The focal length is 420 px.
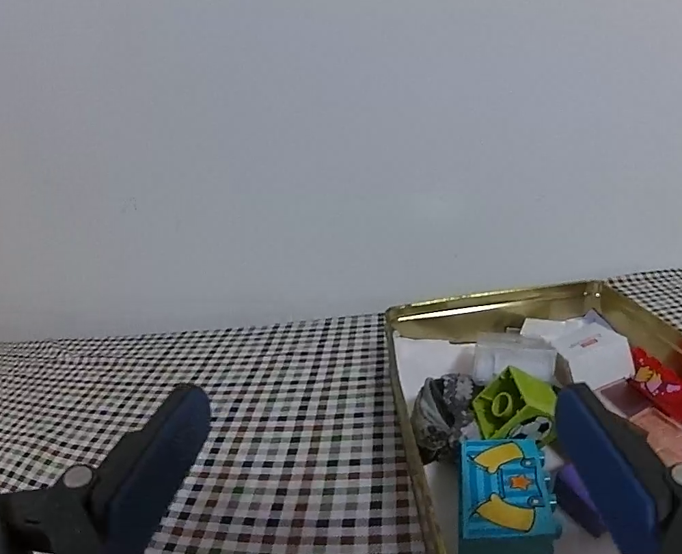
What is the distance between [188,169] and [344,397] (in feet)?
0.81

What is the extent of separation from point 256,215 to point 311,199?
54mm

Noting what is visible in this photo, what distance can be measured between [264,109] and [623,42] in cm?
38.3

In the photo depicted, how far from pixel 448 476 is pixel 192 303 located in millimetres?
305

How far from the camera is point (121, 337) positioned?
0.42 metres

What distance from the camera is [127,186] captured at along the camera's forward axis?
0.37 meters

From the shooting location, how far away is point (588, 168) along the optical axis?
1.249 feet

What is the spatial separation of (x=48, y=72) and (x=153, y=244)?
222mm

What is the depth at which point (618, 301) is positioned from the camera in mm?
300

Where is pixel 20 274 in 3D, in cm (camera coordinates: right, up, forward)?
(-37.9, -0.3, 39.4)

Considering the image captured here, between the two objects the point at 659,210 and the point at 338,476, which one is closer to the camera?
the point at 338,476

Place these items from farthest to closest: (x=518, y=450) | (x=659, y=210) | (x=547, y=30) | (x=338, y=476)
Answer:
(x=659, y=210)
(x=547, y=30)
(x=338, y=476)
(x=518, y=450)

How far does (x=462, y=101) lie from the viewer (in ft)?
1.17

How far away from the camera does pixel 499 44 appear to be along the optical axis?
33.5cm

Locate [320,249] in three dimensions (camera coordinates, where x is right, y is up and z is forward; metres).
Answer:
(-0.020, 0.026, 0.402)

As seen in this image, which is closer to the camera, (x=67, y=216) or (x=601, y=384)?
(x=601, y=384)

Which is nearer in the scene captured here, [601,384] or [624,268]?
[601,384]

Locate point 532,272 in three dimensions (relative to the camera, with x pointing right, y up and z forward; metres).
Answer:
(0.203, 0.004, 0.419)

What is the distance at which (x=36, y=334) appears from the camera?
0.42 metres

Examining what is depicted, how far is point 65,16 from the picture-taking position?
304 millimetres

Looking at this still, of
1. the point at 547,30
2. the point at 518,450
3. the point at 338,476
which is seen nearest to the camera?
the point at 518,450

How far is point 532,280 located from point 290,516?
34.4 cm

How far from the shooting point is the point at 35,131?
1.131 feet
